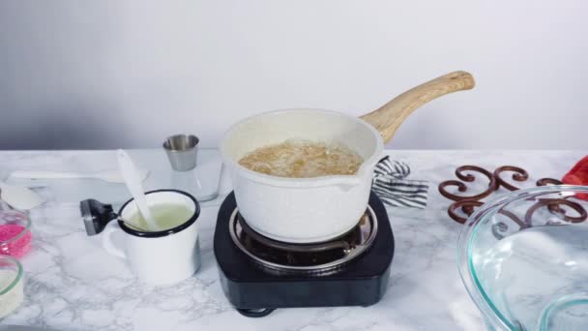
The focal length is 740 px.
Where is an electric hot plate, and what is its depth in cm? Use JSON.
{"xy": [303, 265], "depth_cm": 82.3}
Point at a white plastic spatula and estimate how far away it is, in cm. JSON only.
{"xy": [134, 187], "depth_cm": 87.3}
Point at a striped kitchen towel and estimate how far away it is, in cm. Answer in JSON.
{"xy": [398, 185], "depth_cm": 104.8}
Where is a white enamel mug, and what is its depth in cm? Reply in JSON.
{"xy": [158, 245], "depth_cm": 85.3}
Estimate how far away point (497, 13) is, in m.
1.356
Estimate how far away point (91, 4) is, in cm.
139.3
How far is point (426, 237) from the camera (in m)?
0.968
